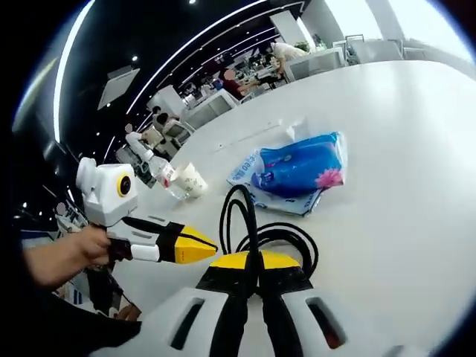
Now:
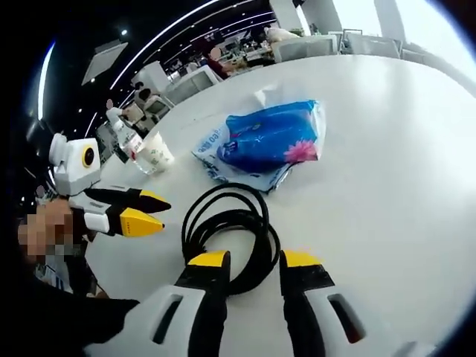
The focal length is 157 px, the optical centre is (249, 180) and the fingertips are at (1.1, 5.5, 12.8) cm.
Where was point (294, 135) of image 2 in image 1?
[322, 165]
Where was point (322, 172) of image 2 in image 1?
[348, 192]
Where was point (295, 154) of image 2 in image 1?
[324, 181]
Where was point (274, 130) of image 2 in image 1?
[304, 161]
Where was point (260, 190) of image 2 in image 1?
[297, 214]
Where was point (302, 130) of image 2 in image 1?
[328, 159]
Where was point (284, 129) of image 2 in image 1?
[313, 160]
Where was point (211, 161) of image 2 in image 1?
[247, 189]
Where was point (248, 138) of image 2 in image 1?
[283, 169]
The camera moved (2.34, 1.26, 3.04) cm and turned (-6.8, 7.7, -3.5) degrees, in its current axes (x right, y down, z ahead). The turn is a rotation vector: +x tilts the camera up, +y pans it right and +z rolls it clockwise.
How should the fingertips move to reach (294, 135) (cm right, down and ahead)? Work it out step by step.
Match in image 1: (322, 165)
Lens distortion: too large to triangulate
Depth by eye ~ 16.9 cm
Right of the camera ~ 5.2 cm
Down from the camera ~ -5.1 cm
From the fingertips = (right, down, depth) - fingertips = (5.2, -5.1, 16.9) - (1.1, 5.5, 12.8) = (4.1, -10.6, 4.1) cm
Is that point where the fingertips would close? no
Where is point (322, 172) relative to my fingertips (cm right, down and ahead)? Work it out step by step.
Match in image 1: (348, 192)
Lens distortion: too large to triangulate
Depth by eye ~ 19.4 cm
Right of the camera ~ 9.7 cm
Down from the camera ~ -1.1 cm
From the fingertips = (right, down, depth) - fingertips = (9.7, -1.1, 19.4) - (1.1, 5.5, 12.8) = (8.6, -6.6, 6.6) cm
Is that point where the fingertips would close? no
